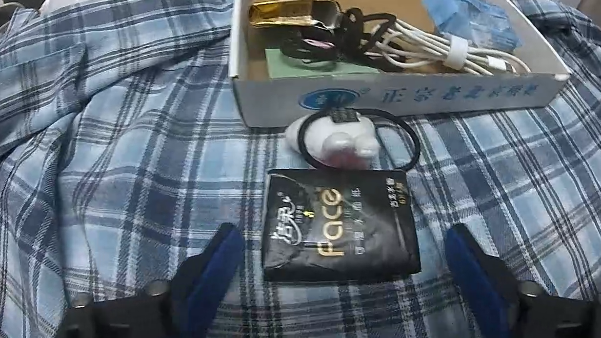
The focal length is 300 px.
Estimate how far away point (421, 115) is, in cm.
18.6
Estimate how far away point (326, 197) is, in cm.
12.3
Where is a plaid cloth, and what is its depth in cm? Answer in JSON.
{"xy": [104, 149], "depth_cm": 14.0}
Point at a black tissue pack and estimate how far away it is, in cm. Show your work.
Position in the image: (329, 224)
Edges: (263, 225), (414, 225)
Span in the image = 414 - 263 = 151 px
Physical span ≈ 6.2 cm
Distance = focal length · physical span / span in the image = 300 · 6.2 / 151 = 12.3 cm
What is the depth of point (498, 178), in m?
0.166
